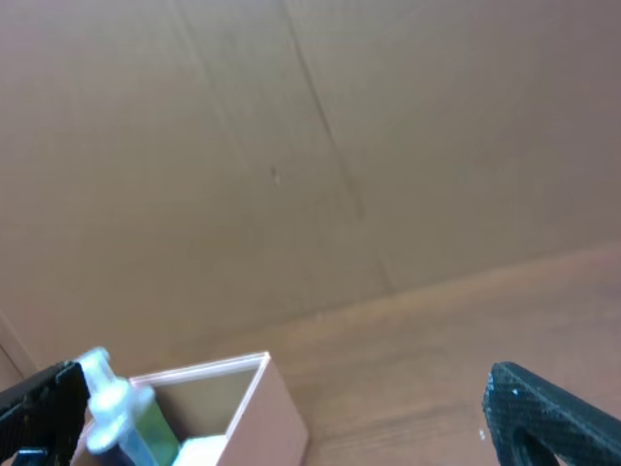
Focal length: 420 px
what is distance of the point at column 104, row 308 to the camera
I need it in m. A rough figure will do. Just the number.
0.79

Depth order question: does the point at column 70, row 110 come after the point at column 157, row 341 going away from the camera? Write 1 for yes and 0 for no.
0

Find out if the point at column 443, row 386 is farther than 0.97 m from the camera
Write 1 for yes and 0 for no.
0

